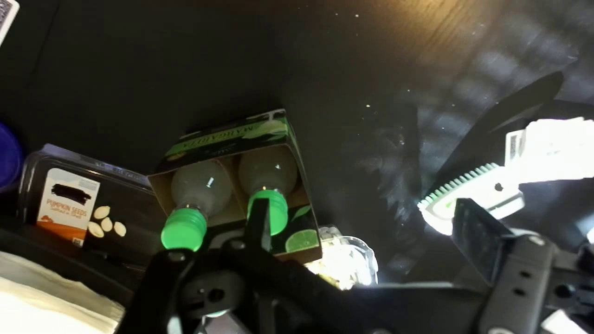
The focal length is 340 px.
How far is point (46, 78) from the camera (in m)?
0.325
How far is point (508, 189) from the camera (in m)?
0.359
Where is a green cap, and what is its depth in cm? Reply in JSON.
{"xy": [184, 230], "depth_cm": 20.8}
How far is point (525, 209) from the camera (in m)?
0.419
